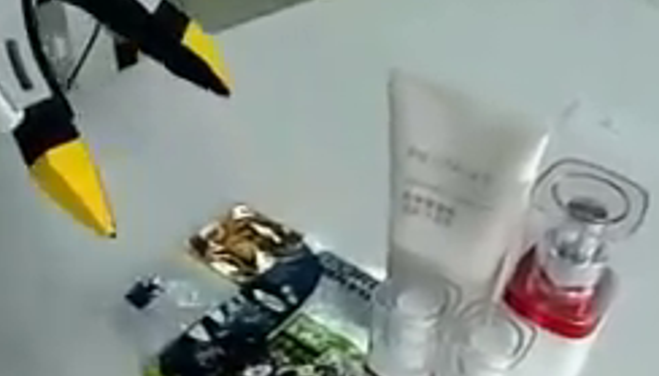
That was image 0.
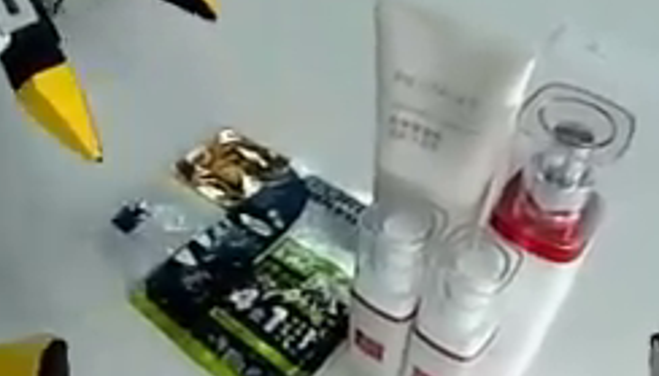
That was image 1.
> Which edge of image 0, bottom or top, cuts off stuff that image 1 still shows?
bottom
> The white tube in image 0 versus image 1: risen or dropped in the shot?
dropped
